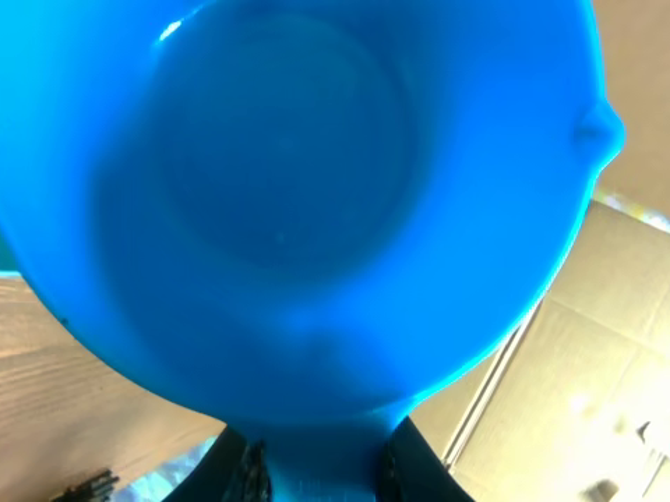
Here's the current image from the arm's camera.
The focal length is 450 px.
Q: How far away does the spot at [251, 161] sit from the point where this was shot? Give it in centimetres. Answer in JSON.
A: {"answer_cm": 10.1}
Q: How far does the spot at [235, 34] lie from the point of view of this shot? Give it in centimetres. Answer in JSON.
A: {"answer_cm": 9.6}
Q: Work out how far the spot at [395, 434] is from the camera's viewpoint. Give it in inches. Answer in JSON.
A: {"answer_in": 2.8}
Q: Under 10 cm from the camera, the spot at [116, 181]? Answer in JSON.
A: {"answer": true}
